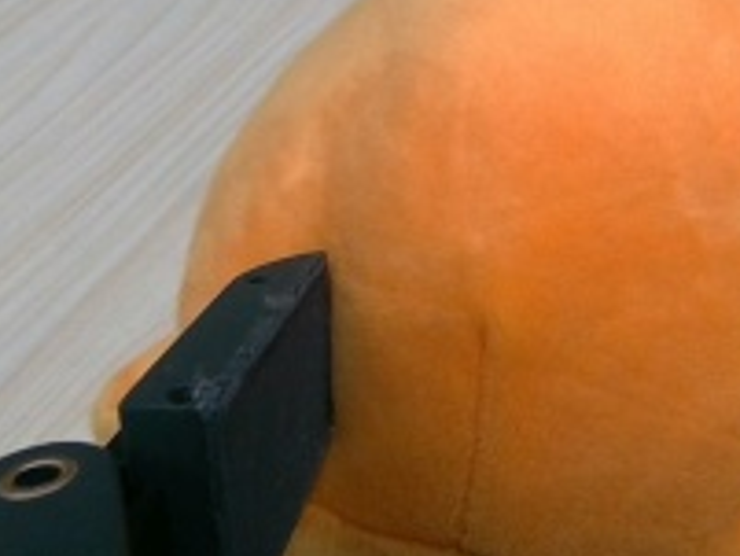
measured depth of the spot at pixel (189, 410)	7 centimeters.
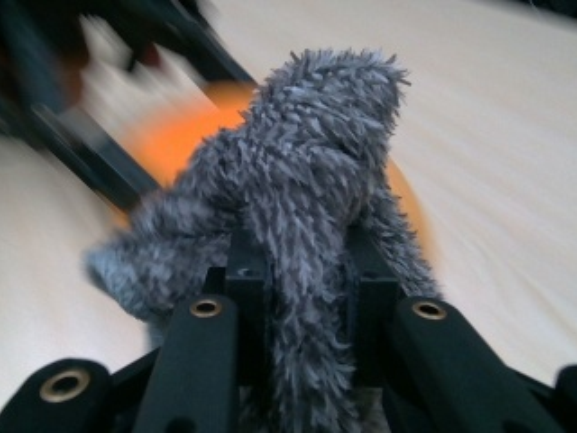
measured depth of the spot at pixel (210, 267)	9 centimeters.
